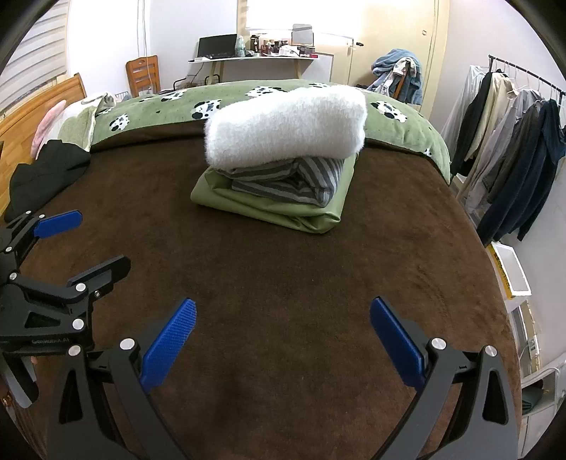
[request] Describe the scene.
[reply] A bed fills most of a bedroom, with a stack of folded fabric items near its far end. A desk and chairs stand in the background, and clothes hang from a rail on the right. Black robot arms or grippers with blue pads reach in from the left and bottom.
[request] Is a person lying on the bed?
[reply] No, nobody is lying there.
[request] Is the green spotted quilt near (233, 93) less than 400 mm away from where the picture was taken? Reply YES or NO.
[reply] NO
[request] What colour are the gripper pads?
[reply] Blue.
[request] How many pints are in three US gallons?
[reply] 24 pints.
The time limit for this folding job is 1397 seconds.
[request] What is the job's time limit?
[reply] The time limit is 1397 seconds.
